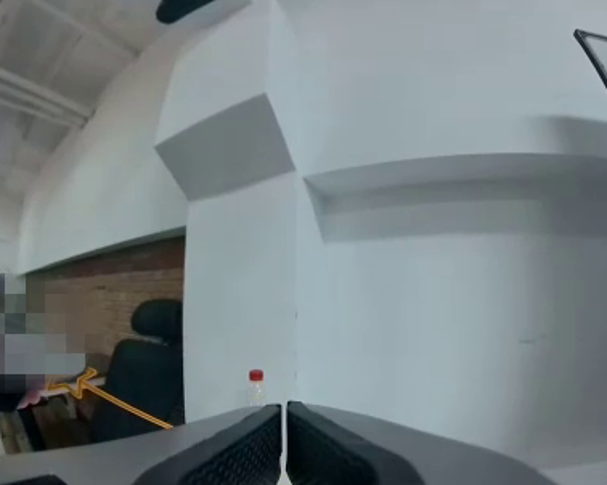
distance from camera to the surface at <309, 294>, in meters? Roughly 0.583 m.
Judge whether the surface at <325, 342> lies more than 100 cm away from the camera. no
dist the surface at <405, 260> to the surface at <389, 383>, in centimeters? roughly 32.8 cm
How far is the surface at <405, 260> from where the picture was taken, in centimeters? That's 62.2 cm.
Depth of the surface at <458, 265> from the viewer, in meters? It's roughly 0.568 m from the lens.
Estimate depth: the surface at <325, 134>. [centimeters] The camera is 62.1 cm from the surface at <325, 134>.
